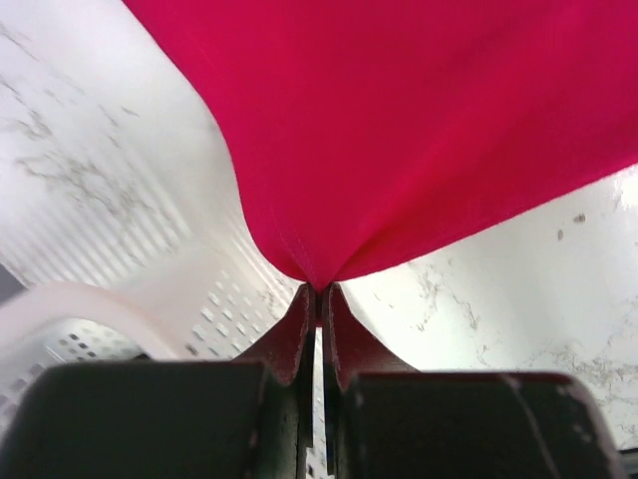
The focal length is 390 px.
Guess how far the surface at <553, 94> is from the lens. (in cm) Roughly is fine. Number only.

17

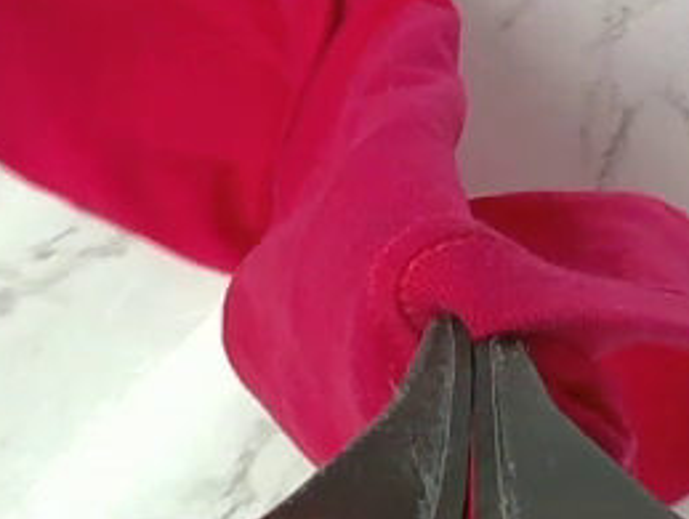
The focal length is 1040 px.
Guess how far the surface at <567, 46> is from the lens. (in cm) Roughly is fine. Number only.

48

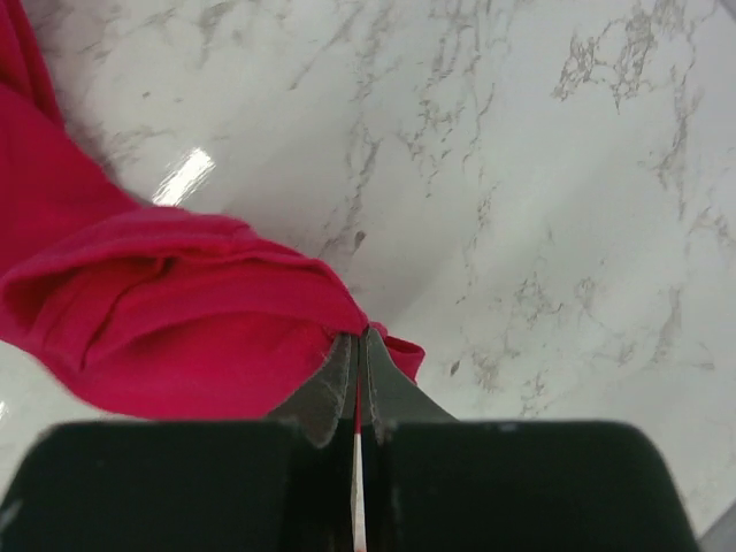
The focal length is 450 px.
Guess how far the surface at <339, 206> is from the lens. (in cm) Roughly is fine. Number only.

34

